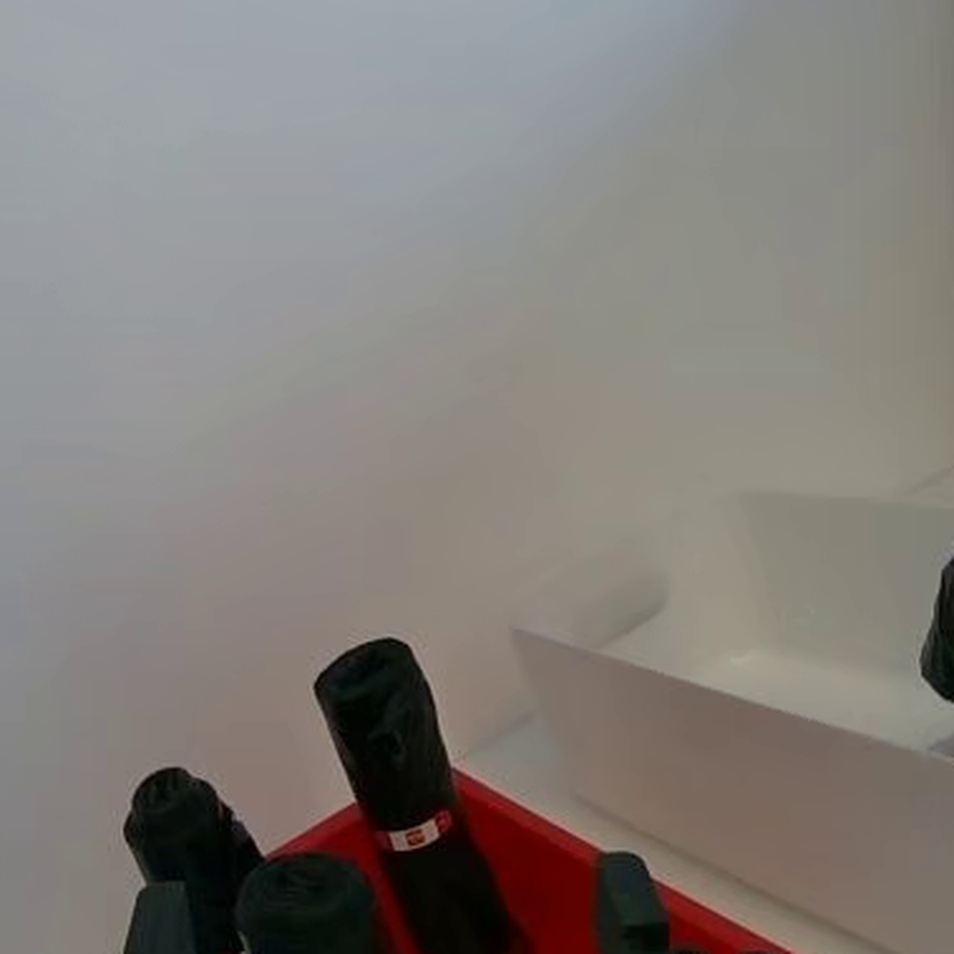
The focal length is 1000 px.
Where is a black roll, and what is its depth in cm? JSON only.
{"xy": [373, 690], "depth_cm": 39.4}
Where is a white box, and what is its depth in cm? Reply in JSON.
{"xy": [736, 701], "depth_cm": 40.1}
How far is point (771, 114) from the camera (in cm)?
66.7
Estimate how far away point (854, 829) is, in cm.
37.9
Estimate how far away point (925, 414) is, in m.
0.801
